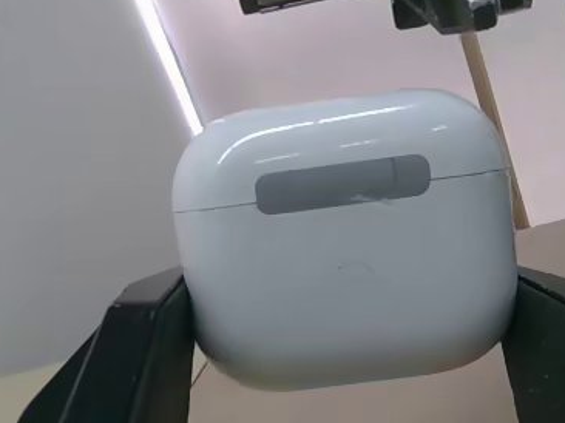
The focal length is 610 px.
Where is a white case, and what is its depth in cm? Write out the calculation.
Location: (345, 226)
Edge pixels: (183, 262), (509, 220)
Apparent size = √((509 - 183)² + (262 - 220)²) = 329 px
Actual size ≈ 4.7 cm
Depth = focal length · actual size / apparent size = 610 · 4.7 / 329 = 8.7 cm
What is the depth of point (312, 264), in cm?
8.7
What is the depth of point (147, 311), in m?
0.081
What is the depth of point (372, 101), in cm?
8.7
